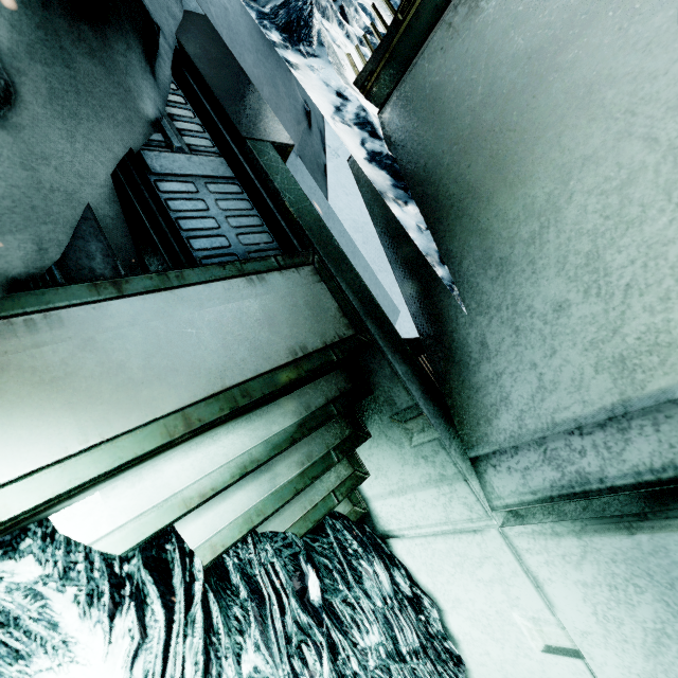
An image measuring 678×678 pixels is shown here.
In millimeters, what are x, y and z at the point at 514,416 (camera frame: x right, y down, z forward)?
(571, 254, 1104)

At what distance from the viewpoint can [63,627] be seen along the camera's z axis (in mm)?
586

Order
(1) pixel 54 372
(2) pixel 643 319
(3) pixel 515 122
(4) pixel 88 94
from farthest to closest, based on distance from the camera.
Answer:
1. (3) pixel 515 122
2. (4) pixel 88 94
3. (2) pixel 643 319
4. (1) pixel 54 372

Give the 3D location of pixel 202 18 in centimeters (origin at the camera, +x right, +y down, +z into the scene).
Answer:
(-72, -169, 179)

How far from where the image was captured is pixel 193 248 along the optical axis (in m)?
1.07

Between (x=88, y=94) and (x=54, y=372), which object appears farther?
(x=88, y=94)

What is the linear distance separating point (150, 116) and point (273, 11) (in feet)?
2.98

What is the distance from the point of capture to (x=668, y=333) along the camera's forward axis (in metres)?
0.81

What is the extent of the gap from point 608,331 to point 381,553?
4.14ft

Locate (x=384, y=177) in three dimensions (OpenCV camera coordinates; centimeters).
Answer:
(20, -70, 147)

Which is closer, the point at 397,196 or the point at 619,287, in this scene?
the point at 619,287

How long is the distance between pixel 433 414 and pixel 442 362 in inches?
8.4

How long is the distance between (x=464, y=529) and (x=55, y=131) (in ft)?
5.76

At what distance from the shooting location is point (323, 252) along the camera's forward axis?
137 cm

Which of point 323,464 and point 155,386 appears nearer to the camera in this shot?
point 155,386

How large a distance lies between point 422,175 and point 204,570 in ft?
5.22

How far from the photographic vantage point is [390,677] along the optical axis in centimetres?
99

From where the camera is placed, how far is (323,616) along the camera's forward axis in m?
1.01

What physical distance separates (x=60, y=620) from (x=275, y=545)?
649mm

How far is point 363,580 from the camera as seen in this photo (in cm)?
124

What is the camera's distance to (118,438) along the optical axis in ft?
2.29

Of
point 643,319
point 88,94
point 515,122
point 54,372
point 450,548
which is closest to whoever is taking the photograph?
point 54,372

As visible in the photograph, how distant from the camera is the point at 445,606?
143cm
